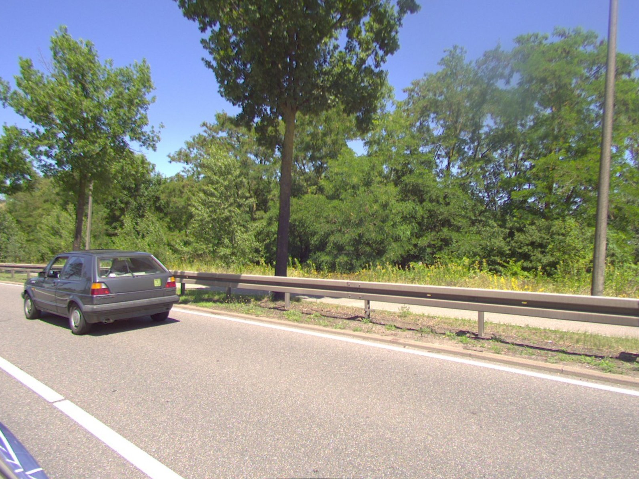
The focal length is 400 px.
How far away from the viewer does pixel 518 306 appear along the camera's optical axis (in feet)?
16.8

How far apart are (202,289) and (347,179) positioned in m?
15.3

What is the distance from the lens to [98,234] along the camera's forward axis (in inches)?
1427

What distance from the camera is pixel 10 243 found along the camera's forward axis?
35.7 m

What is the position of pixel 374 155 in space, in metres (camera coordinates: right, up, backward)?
(3.21, 4.70, -23.05)

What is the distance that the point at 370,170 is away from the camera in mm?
20282

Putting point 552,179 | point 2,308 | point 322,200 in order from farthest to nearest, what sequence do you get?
point 322,200 → point 552,179 → point 2,308

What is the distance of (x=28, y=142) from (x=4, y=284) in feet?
21.6

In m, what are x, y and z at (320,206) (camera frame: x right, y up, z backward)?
(0.08, 1.50, -18.58)

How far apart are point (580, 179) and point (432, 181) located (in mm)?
6265

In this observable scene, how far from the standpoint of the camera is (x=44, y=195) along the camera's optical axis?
4647 cm

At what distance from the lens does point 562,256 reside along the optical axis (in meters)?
13.6

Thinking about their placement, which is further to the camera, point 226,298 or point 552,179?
point 552,179

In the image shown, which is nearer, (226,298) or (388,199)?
(226,298)

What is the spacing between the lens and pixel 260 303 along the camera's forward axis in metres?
9.40

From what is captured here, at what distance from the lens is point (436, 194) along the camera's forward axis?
1884 centimetres

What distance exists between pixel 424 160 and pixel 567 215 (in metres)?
6.87

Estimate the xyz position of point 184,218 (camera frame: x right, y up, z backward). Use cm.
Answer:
(-1161, 177, -3420)

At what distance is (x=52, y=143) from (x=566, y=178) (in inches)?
781

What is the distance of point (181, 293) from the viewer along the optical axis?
20.3 feet

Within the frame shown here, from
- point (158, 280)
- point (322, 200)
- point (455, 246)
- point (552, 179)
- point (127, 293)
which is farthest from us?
point (322, 200)

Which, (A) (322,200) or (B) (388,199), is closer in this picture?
(B) (388,199)

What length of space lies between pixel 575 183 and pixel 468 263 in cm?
581
